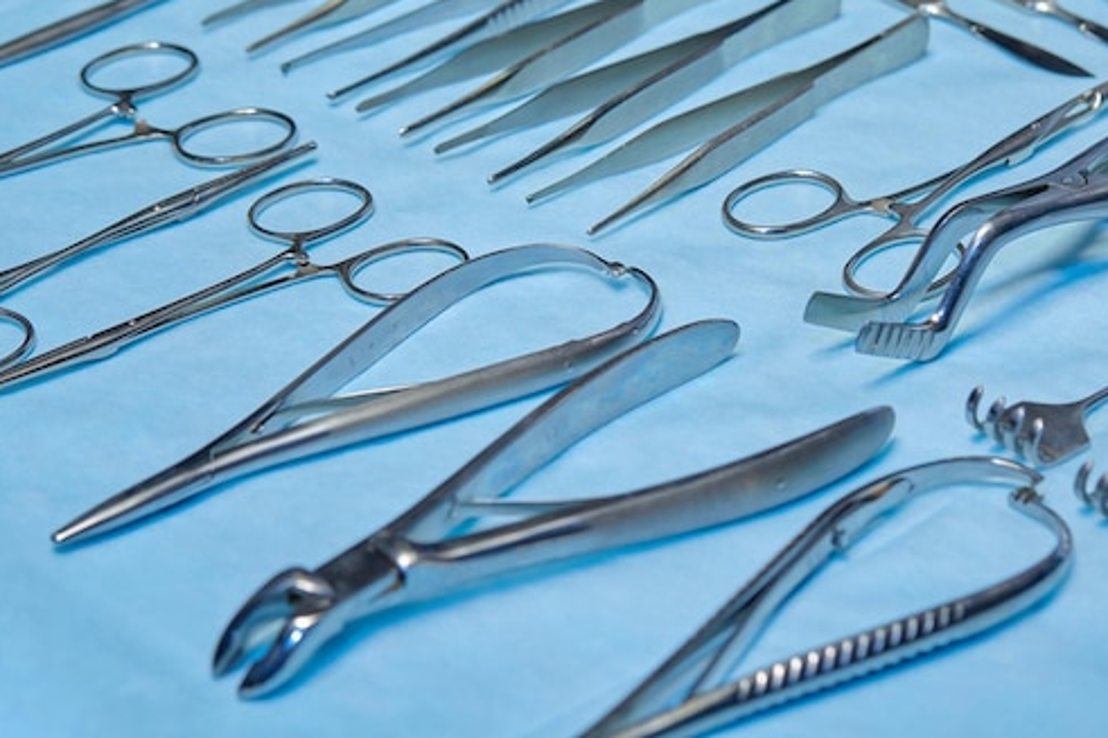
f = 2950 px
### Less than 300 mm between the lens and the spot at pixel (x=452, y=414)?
Nope

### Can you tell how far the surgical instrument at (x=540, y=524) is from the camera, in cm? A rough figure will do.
About 66 cm

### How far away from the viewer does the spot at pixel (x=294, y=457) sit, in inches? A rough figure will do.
About 28 in

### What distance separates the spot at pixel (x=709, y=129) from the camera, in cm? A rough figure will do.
About 82 cm

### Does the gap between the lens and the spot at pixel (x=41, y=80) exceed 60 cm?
Yep

